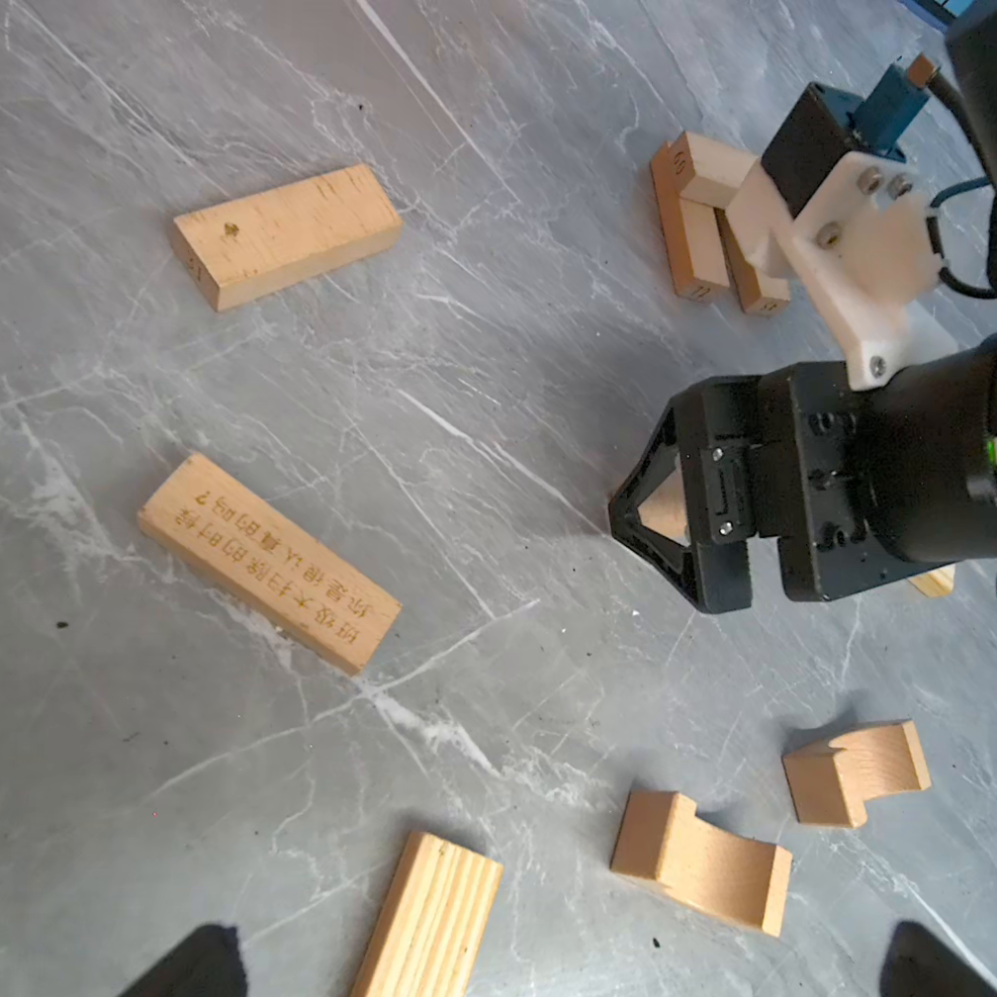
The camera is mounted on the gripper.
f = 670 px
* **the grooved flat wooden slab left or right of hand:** Left.
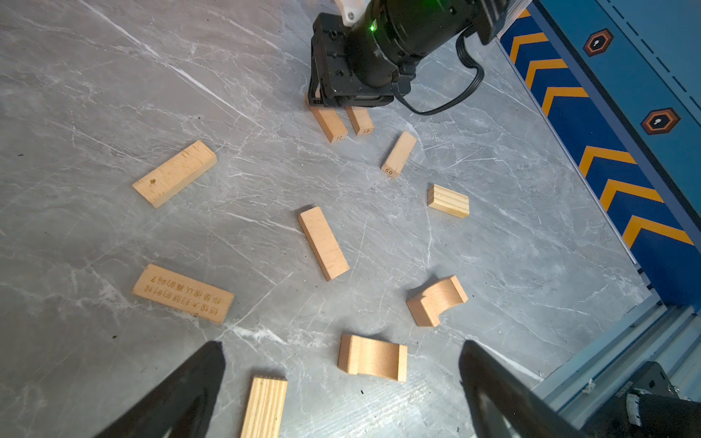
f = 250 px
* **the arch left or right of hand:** Right.
